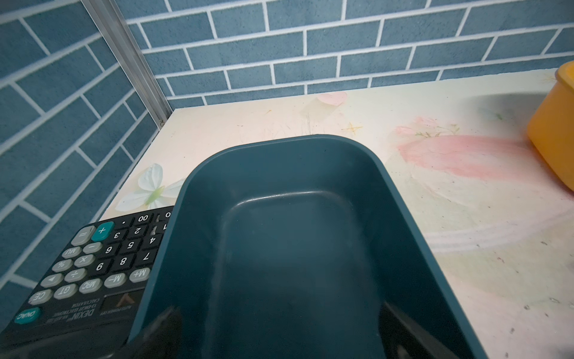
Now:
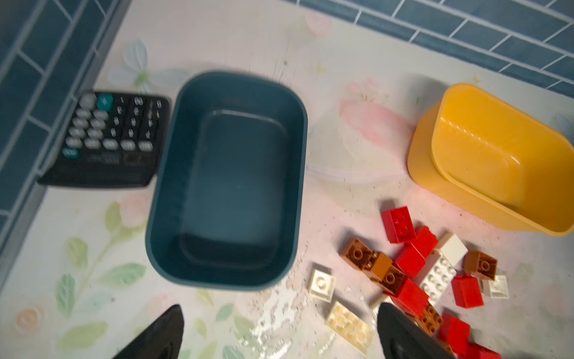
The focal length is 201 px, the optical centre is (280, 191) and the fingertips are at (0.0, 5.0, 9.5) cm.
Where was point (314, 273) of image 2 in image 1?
out of view
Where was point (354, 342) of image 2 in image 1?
out of view
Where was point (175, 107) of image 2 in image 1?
[177, 203]
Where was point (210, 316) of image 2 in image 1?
out of view
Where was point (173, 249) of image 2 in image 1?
out of view
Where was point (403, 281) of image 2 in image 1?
out of view
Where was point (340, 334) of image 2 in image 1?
out of view
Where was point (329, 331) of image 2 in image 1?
out of view
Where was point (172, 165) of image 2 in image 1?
[171, 295]
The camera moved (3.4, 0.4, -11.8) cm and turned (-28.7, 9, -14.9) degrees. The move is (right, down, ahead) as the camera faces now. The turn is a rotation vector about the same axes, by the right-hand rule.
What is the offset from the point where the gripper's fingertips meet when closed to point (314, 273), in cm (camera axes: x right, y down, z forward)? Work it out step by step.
Match in image 1: out of view, so can't triangulate
Depth by eye ≈ 28.6 cm
Right of the camera ≈ 4.9 cm
Down from the camera ≈ 10.9 cm
Offset = (right, down, depth) - fingertips = (4.9, 10.9, 28.6) - (0.0, 5.0, 9.5) = (4.9, 5.9, 19.1) cm
Is that point where the fingertips would close? no
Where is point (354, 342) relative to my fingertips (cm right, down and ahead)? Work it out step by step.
Match in image 1: out of view, so can't triangulate
Depth by eye ≈ 27.3 cm
Right of the camera ≈ 10.1 cm
Down from the camera ≈ 19.2 cm
Offset = (right, down, depth) - fingertips = (10.1, 19.2, 27.3) - (0.0, 5.0, 9.5) = (10.1, 14.2, 17.8) cm
Is that point where the fingertips would close? no
